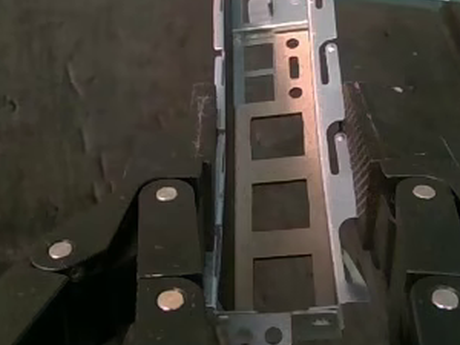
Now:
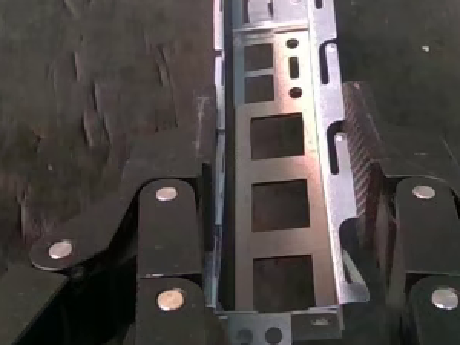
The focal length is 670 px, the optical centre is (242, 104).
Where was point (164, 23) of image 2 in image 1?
[159, 93]
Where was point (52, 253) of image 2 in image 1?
on the gripper
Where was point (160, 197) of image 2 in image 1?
on the gripper
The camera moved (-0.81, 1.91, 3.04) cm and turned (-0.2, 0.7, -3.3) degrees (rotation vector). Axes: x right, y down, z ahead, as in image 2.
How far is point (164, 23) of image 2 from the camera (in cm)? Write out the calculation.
Match in image 1: (159, 93)
Lens distortion: small
Corrected for the turn = (159, 93) rotated by (0.2, -0.7, 3.3) degrees = (152, 86)
Disparity in y = 86 - 23 = 63 px
Pixels from centre = 86 - 104 = -18 px
Depth = (focal length · move down - pixels from centre · move ahead) / disparity = (670 · 1.91 - (-18) · 3.04) / 63 = (1279.7 - (-54.72)) / 63 = 1334.42 / 63 = 21.2 cm
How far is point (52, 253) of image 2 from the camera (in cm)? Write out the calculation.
Match in image 1: it moves with the camera, so can't triangulate
Depth by eye ≈ 10.8 cm
